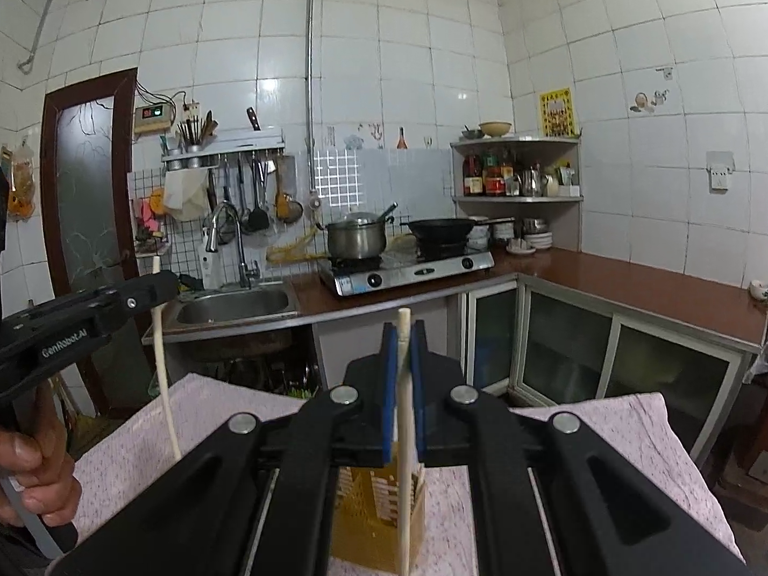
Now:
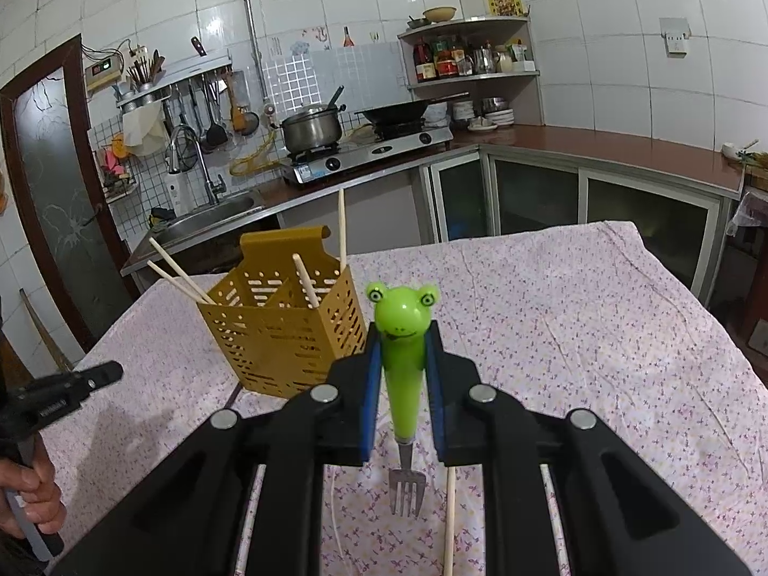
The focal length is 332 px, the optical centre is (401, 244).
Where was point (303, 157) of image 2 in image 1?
[344, 264]
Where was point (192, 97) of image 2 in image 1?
[239, 172]
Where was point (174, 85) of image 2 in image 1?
[223, 155]
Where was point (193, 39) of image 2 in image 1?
[249, 110]
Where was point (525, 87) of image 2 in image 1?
[567, 211]
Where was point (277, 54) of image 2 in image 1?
[331, 145]
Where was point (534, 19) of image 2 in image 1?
[585, 141]
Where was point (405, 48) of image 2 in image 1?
[456, 158]
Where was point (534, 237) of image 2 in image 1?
[572, 413]
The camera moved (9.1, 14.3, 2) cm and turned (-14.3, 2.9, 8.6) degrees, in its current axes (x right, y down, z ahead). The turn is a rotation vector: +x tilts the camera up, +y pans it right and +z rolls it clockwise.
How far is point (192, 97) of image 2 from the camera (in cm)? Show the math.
In image 1: (239, 172)
Lens distortion: too large to triangulate
Depth: about 115.9 cm
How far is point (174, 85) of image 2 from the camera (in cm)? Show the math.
In image 1: (223, 155)
Lens distortion: too large to triangulate
Depth: about 109.8 cm
